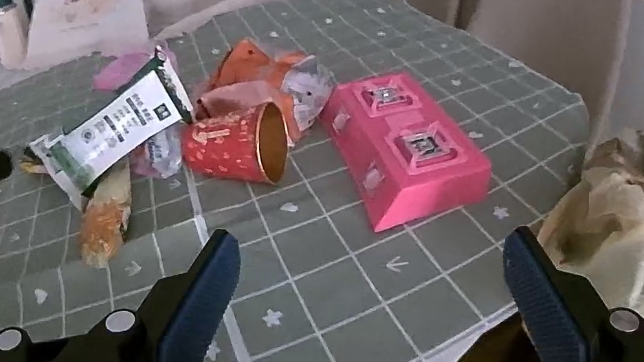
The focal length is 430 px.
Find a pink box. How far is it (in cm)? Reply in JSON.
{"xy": [410, 161], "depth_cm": 33.3}
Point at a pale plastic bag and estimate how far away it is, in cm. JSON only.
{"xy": [636, 239], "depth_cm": 20.5}
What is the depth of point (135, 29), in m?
0.68
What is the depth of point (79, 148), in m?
0.33
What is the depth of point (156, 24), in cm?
72.4
